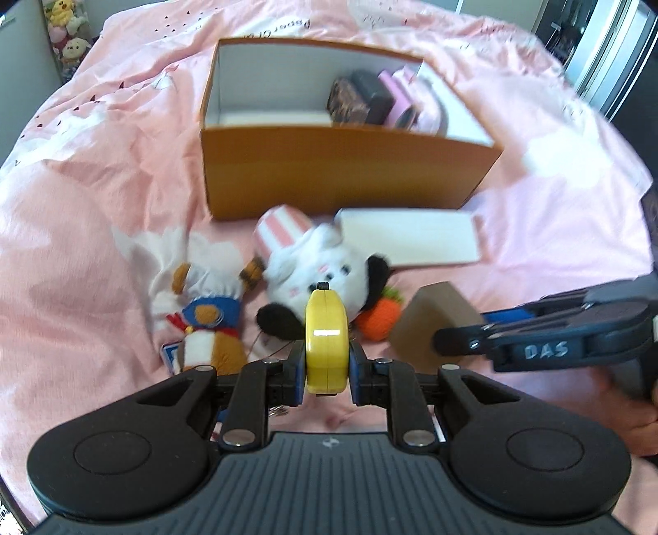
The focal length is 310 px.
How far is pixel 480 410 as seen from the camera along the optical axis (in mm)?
67

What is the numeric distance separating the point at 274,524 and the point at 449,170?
31.1 cm

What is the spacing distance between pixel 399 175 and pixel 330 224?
0.084 m

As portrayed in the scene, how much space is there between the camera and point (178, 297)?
237mm

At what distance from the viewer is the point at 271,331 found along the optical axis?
225 millimetres

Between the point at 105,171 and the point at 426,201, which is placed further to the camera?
the point at 426,201

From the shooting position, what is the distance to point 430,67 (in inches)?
12.66

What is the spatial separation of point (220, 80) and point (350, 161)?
0.763 feet

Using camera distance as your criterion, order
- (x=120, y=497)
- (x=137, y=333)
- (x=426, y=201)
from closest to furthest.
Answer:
(x=120, y=497) → (x=137, y=333) → (x=426, y=201)

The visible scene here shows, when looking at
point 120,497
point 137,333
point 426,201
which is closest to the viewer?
point 120,497

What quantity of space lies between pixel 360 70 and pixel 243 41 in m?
0.160

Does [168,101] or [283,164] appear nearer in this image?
[283,164]

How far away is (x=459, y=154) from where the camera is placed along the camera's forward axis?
0.257 m

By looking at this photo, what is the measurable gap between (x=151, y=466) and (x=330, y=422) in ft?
0.639

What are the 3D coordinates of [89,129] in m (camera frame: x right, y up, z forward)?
(-0.271, 0.174, 0.230)

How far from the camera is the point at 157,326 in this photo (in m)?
0.225

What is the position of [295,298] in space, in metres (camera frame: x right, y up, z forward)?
(-0.026, -0.010, 0.222)

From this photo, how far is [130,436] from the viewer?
5.3 cm

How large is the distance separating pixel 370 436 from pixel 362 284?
172mm

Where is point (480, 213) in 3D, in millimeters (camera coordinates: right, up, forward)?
(177, 86, 332)

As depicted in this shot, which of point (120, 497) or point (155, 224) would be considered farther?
point (155, 224)

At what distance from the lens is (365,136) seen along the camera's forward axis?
220 mm

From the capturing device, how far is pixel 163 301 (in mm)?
233
